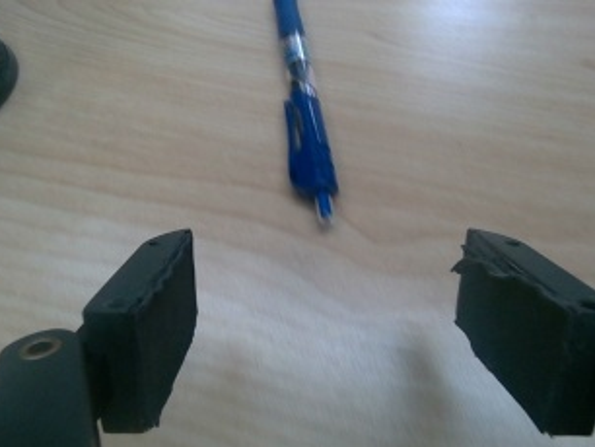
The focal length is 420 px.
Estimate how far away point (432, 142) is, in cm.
16.1
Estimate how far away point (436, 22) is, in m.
0.199
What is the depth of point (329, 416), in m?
0.115
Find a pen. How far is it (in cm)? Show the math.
Position in the image: (308, 137)
Edges: (285, 115), (320, 108)
Apparent span = √((320 − 285)² + (115 − 108)²) = 36 px
Physical span ≈ 1.4 cm
Depth = focal length × physical span ÷ apparent span = 420 × 1.4 ÷ 36 = 16.3 cm
